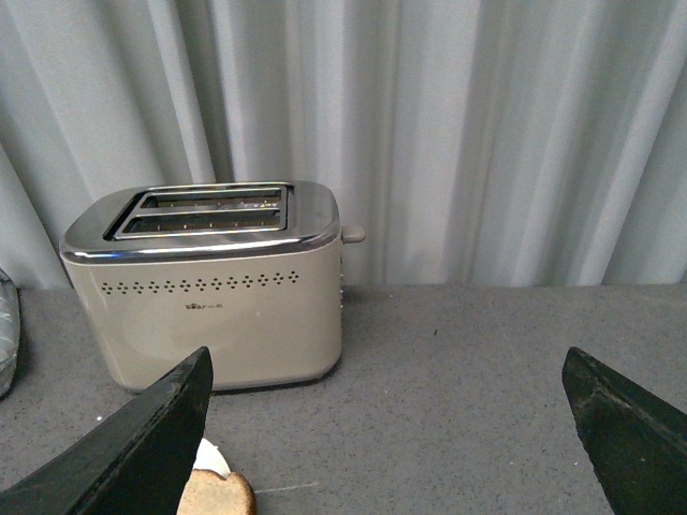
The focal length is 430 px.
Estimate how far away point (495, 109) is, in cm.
53.4
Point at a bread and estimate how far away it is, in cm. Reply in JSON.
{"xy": [210, 494], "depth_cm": 32.8}
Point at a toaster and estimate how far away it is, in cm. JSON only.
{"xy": [228, 268], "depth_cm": 36.2}
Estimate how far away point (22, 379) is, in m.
0.470
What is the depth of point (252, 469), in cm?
37.7
